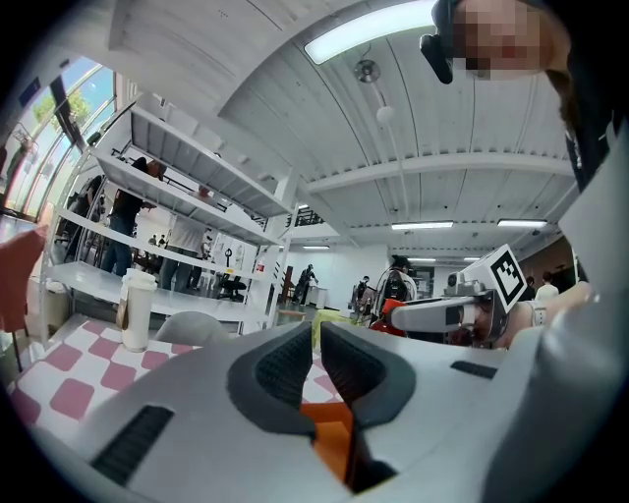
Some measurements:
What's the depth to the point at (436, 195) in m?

Approximately 2.14 m.

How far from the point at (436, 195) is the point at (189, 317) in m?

Approximately 3.46 m.

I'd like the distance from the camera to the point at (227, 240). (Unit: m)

Approximately 4.56 m.

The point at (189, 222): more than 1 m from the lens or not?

Yep.

